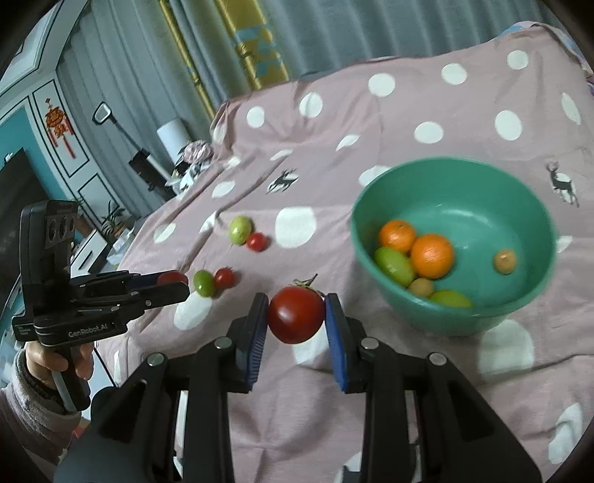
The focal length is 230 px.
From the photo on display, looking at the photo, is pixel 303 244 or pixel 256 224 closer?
pixel 303 244

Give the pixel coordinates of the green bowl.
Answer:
(520,178)

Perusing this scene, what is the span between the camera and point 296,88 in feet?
1.728

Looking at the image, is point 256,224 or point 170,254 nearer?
point 256,224

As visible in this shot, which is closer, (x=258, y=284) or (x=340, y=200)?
(x=258, y=284)

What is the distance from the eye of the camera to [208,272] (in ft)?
0.987

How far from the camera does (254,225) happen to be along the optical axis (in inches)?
14.64

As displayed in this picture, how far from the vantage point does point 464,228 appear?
22.4 centimetres

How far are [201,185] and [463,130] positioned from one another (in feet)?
2.302

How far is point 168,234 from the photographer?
0.497 m

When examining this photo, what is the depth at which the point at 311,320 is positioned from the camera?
4.15 inches

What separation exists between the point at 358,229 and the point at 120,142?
211.2cm

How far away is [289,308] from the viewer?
0.105m

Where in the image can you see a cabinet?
(88, 252)

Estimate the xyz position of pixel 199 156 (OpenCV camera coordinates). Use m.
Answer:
(-0.385, -0.338, 0.781)

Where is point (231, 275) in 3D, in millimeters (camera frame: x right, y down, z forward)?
(-92, 43, 298)

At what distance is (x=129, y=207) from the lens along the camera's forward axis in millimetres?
1919

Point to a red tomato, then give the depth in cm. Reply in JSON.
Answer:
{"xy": [296, 314], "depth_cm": 10.4}

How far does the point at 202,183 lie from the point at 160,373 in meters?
0.653

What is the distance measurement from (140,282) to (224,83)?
1100 mm
